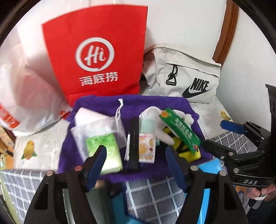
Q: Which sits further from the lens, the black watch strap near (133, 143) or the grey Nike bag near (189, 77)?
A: The grey Nike bag
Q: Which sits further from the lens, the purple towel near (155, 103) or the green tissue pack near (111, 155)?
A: The purple towel
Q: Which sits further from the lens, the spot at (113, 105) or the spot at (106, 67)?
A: The spot at (113, 105)
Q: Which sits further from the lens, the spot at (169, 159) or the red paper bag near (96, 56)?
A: The red paper bag near (96, 56)
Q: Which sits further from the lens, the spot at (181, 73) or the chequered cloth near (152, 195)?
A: The spot at (181, 73)
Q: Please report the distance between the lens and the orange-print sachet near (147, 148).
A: About 21.7 cm
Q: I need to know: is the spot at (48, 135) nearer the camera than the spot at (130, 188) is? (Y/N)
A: N
